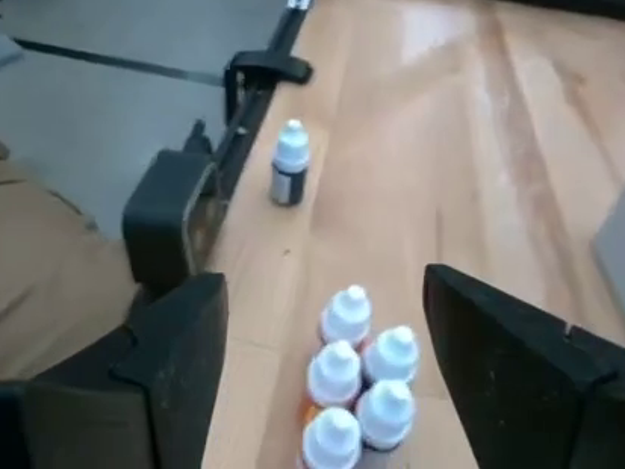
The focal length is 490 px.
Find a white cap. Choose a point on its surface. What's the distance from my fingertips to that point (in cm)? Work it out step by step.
Where the fingertips would meet: at (328, 281), depth ≈ 10.9 cm
White cap: at (330, 436), depth ≈ 14.4 cm
Ahead = object depth − fingertip depth = 14.4 − 10.9 = 3.5 cm
Right of the fingertips ≈ 0.4 cm
Down from the fingertips ≈ 5.2 cm
Total distance = √(ahead² + right² + down²) = √(3.5² + 0.4² + 5.2²) = 6.3 cm
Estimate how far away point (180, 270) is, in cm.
19.9
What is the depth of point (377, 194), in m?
0.280
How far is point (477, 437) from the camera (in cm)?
8.4
